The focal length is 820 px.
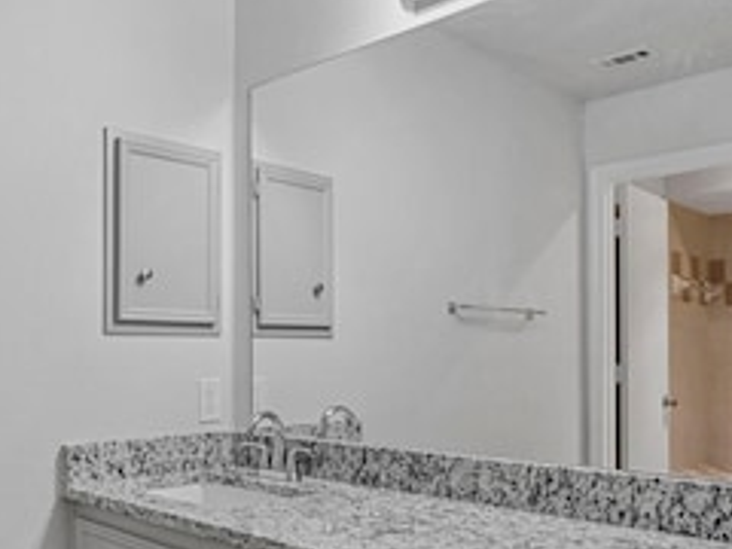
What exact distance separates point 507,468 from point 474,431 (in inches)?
4.9

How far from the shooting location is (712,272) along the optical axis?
161cm

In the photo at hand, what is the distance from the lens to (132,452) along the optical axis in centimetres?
213

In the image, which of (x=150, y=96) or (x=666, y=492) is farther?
(x=150, y=96)

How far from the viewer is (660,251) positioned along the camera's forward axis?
170 cm

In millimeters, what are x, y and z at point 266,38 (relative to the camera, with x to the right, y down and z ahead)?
(-302, -676, 2447)

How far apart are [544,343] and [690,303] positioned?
0.32 metres

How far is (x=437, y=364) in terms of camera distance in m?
2.02

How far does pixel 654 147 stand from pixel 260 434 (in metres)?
1.24

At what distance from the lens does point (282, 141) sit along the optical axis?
2.37m

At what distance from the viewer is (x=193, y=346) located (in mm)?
2336

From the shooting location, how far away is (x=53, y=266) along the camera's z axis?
203 centimetres

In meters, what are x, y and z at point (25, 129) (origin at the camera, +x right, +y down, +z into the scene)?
(-0.85, -0.36, 2.00)

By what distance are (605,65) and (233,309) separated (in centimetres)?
122

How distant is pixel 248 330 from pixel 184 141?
578 millimetres

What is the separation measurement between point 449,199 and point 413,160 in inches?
6.2

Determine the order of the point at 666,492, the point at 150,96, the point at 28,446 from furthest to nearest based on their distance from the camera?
the point at 150,96 > the point at 28,446 > the point at 666,492

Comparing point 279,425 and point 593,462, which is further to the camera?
point 279,425

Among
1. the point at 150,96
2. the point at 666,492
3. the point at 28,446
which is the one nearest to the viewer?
the point at 666,492

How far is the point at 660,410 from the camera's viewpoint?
168 centimetres

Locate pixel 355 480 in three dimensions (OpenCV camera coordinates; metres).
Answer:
(-0.04, 0.55, 2.13)

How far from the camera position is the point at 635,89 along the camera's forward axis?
1.75 m
